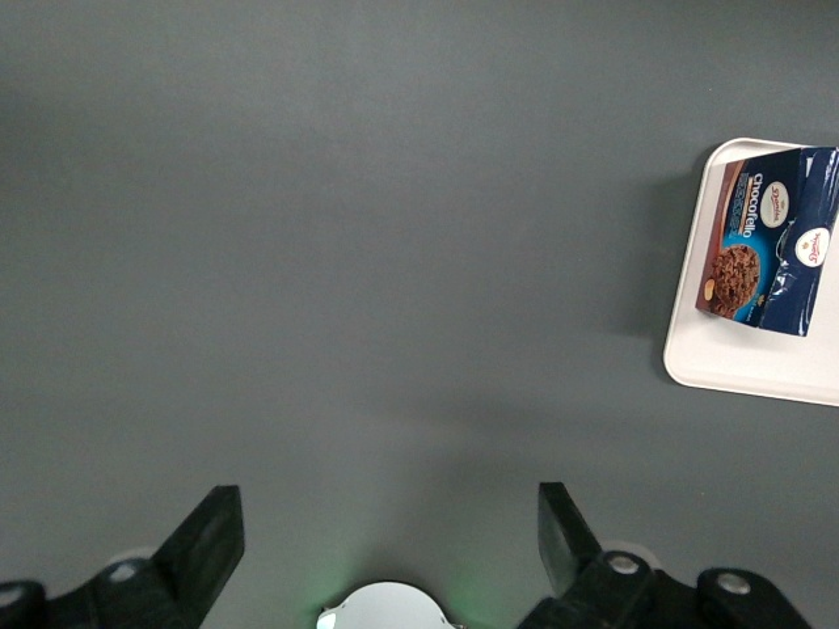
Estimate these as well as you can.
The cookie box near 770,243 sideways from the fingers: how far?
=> It comes to 0.309 meters right.
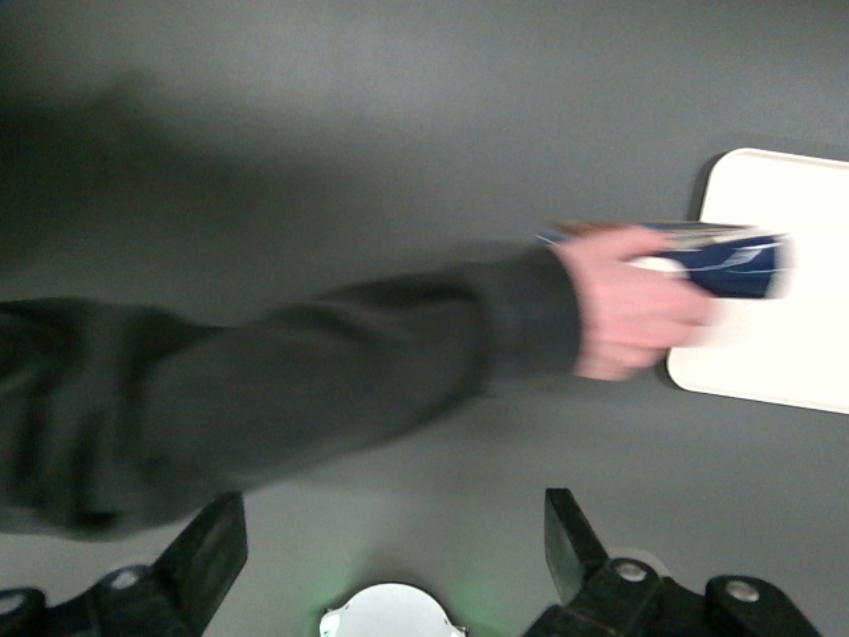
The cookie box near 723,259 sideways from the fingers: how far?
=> It comes to 0.213 meters right.
